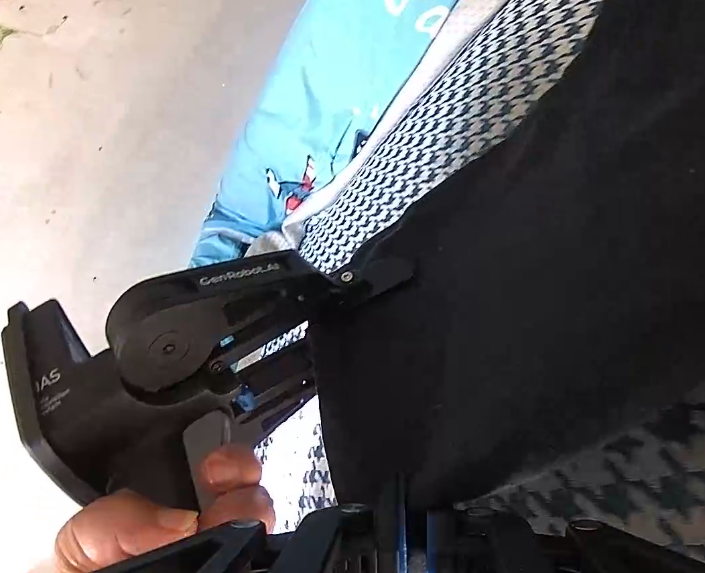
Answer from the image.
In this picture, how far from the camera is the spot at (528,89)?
320 mm

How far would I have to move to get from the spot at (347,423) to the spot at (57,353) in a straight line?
127 mm

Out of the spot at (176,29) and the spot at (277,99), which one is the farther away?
the spot at (176,29)

